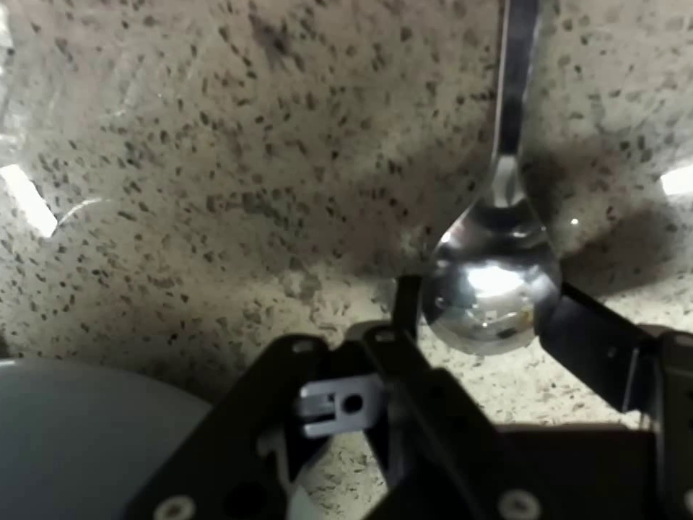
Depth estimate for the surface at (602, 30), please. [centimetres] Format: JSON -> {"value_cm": 12.5}
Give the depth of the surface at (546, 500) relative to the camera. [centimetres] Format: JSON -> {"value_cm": 6.9}
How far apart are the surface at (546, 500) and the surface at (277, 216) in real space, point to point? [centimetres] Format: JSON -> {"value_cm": 11.4}
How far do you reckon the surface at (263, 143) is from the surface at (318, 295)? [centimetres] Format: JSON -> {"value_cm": 5.1}
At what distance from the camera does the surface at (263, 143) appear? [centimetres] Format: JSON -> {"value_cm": 15.3}
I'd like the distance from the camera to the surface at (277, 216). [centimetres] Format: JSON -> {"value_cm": 16.3}
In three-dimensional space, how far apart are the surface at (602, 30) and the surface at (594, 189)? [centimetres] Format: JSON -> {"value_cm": 4.1}
